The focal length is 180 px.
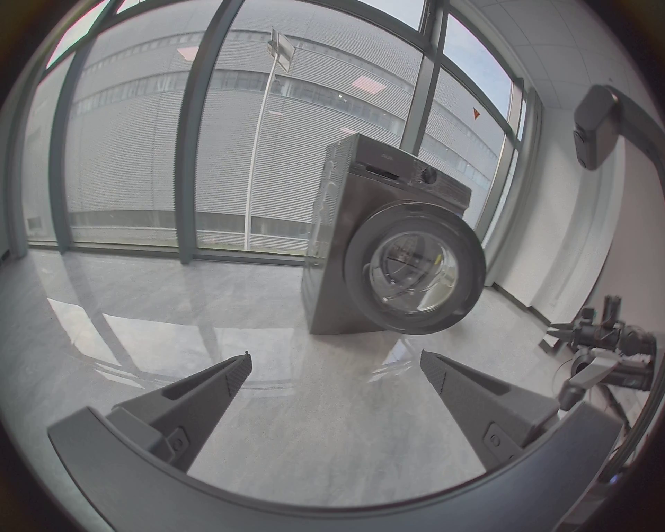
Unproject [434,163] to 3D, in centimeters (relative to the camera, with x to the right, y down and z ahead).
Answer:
(87.7, -87.7, 128.7)

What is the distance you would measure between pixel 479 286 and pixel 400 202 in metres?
0.379

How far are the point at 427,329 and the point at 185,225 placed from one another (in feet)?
4.664

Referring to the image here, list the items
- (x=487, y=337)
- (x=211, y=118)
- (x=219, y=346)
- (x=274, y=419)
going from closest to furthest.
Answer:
1. (x=274, y=419)
2. (x=219, y=346)
3. (x=211, y=118)
4. (x=487, y=337)

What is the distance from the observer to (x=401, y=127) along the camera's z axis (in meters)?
1.117

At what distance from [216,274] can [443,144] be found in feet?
6.715

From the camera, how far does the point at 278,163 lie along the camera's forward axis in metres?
1.048

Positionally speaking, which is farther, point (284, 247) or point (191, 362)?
point (284, 247)

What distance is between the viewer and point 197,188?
3.145 feet

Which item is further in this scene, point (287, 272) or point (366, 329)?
point (287, 272)

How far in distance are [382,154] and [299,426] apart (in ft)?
2.944

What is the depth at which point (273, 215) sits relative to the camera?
1.211m

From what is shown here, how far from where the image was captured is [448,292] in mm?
548

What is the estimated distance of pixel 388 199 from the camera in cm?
56.3

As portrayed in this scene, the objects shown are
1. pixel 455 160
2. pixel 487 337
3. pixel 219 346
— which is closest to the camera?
pixel 219 346

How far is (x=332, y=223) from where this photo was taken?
0.589 meters

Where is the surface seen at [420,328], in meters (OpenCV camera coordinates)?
(0.324, 0.232, 0.601)

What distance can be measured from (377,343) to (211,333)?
0.793 metres

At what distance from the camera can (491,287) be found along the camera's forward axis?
2.070 metres

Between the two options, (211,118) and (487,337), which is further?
(487,337)

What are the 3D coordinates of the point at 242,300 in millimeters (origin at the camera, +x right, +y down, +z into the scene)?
(-488, 189, 907)

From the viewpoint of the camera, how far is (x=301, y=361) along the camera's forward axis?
686 mm

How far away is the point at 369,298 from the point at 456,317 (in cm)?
32.3
